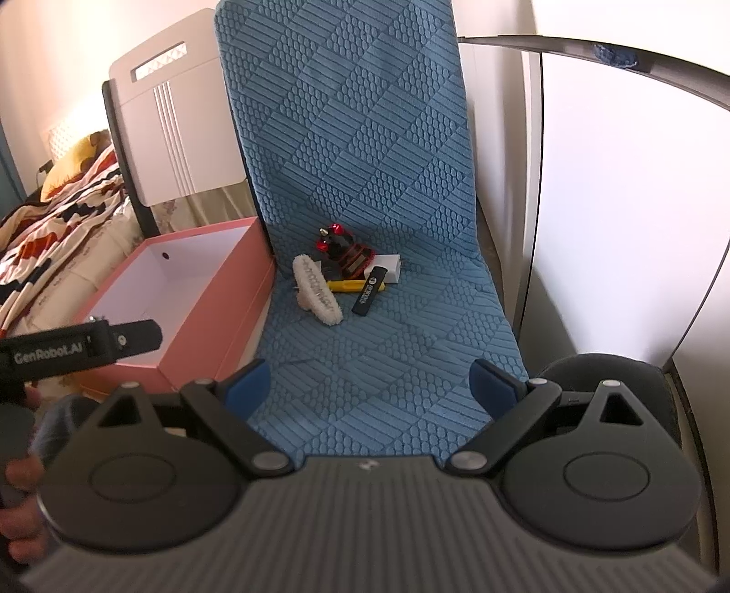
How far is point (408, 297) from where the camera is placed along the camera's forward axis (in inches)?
19.66

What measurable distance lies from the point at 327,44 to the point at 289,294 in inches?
15.29

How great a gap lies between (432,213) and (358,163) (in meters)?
0.141

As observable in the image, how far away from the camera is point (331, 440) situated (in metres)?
0.320

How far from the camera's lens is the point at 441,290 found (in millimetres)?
497

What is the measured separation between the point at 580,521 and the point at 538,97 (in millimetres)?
518

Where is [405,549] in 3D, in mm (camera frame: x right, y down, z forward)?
(5, 37, 35)

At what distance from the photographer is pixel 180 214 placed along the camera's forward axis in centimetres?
76.0

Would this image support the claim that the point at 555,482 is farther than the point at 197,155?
No

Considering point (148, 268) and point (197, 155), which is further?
point (148, 268)

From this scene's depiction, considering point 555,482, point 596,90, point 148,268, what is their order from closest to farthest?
point 555,482, point 596,90, point 148,268

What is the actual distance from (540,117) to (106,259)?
836mm

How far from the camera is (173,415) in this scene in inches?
2.91

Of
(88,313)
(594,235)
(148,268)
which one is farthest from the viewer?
(148,268)

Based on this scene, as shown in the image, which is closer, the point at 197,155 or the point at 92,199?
the point at 197,155

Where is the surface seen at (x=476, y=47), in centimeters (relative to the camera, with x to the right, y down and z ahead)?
(31.7, -67.9, 77.0)

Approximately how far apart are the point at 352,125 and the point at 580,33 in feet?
1.114

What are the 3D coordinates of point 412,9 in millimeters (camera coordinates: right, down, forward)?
(61, -374, 349)

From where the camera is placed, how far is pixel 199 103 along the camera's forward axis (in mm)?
467

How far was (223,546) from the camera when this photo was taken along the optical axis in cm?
3.3

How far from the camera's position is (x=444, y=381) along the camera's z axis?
36.5 centimetres

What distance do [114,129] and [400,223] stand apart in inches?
24.43

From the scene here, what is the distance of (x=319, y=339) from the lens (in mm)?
454
